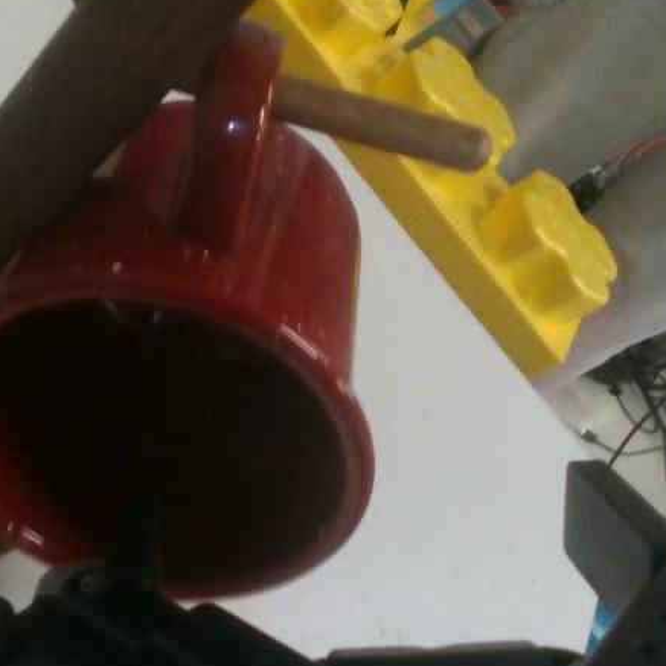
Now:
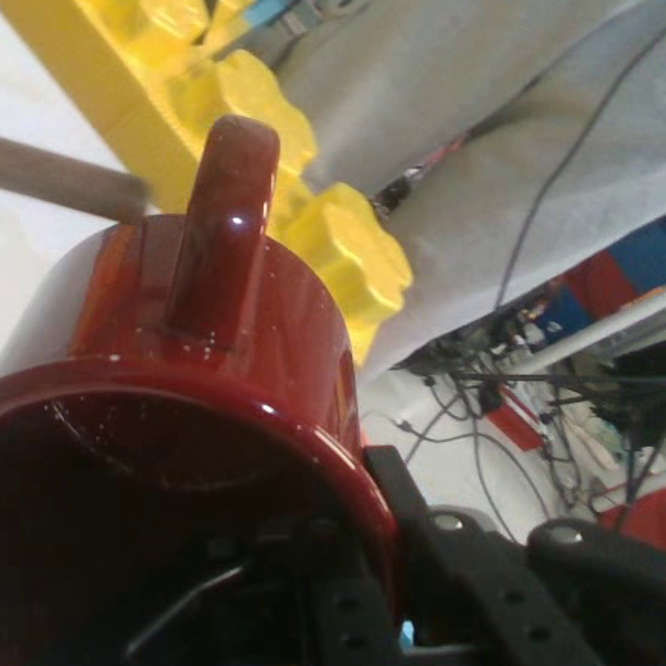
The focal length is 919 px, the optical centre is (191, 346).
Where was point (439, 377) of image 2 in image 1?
[626, 386]
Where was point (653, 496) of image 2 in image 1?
out of view
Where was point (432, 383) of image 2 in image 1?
[618, 392]
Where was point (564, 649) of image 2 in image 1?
on the gripper
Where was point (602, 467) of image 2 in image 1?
out of view
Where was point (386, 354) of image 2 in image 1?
[583, 356]
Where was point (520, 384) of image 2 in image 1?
out of view
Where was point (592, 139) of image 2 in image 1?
out of view
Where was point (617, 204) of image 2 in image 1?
out of view
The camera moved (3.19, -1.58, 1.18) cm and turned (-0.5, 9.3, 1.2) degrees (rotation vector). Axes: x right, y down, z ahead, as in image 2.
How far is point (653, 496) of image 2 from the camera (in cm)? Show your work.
Match in image 1: out of view, so can't triangulate
Estimated depth ≈ 230.0 cm
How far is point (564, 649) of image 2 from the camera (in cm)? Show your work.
Match in image 1: it moves with the camera, so can't triangulate
Estimated depth ≈ 10.0 cm
